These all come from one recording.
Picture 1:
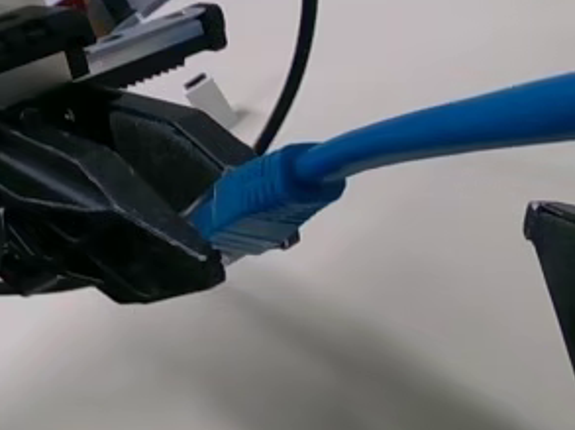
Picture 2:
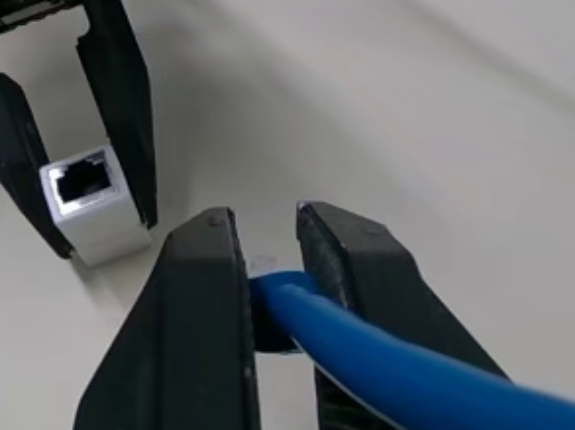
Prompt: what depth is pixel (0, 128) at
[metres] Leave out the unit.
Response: 0.189

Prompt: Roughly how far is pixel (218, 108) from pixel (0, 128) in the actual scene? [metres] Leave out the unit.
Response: 0.088

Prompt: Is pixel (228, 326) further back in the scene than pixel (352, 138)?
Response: No

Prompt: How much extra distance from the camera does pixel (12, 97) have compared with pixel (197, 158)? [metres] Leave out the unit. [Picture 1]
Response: 0.021

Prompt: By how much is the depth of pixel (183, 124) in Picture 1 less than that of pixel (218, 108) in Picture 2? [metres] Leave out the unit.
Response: 0.112

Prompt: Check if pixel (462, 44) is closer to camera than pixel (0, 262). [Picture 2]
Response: No

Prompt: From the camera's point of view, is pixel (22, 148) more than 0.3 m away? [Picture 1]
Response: No

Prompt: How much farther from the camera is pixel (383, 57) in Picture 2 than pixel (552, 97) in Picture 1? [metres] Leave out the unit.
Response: 0.199

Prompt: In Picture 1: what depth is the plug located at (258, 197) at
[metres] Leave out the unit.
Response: 0.103

